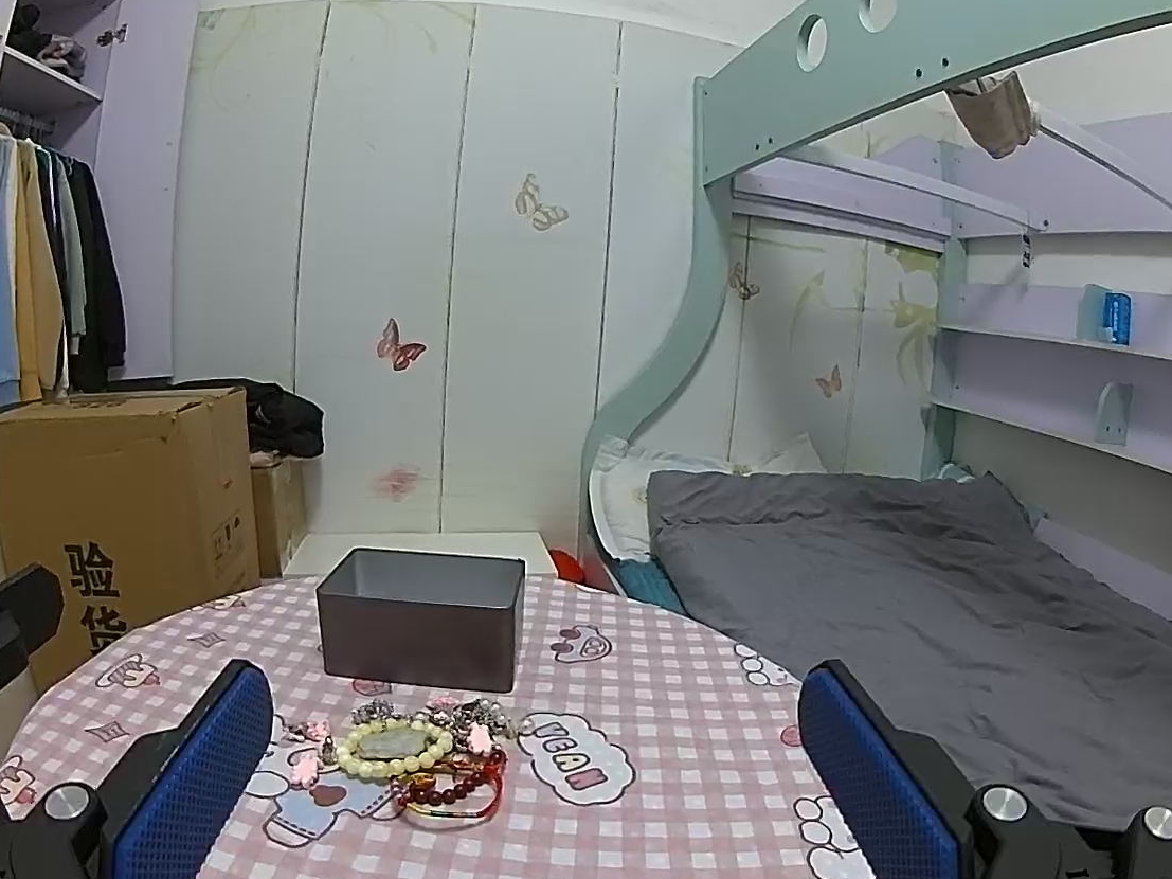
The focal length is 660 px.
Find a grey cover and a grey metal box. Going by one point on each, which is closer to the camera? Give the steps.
Grey cover: at (1055, 688), depth: about 69.3 cm
Grey metal box: at (402, 616), depth: about 43.5 cm
Compare the depths: 43.5 < 69.3
Closer: grey metal box
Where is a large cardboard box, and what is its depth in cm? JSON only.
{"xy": [120, 492], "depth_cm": 91.0}
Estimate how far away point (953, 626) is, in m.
0.92
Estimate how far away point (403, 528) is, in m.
1.73
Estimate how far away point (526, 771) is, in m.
0.36
